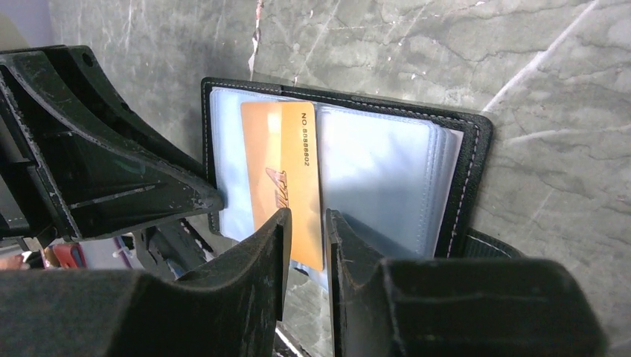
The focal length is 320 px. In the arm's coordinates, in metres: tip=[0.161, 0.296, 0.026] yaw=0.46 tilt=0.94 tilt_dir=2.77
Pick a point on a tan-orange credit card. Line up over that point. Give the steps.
Tan-orange credit card: pixel (279, 123)
Going straight down, the gripper lands at: (323, 211)
Gap right in the picture ≈ -0.027 m
Gap up in the picture ≈ 0.042 m
Picture right, in the arm's axes = (cos(yaw), sin(yaw)) = (cos(0.46), sin(0.46)) = (0.896, 0.444)
Picture up, in the arm's axes = (-sin(yaw), cos(yaw)) = (-0.444, 0.896)
Move = gap right · picture right + gap up · picture up = -0.027 · (0.896, 0.444) + 0.042 · (-0.444, 0.896) = (-0.043, 0.026) m
New position = tip + move = (0.161, 0.296) + (-0.043, 0.026) = (0.118, 0.322) m
Length of the move = √((-0.043)² + 0.026²) = 0.050 m
Already lined up (within 0.02 m)? 0.050 ≥ 0.02, so no
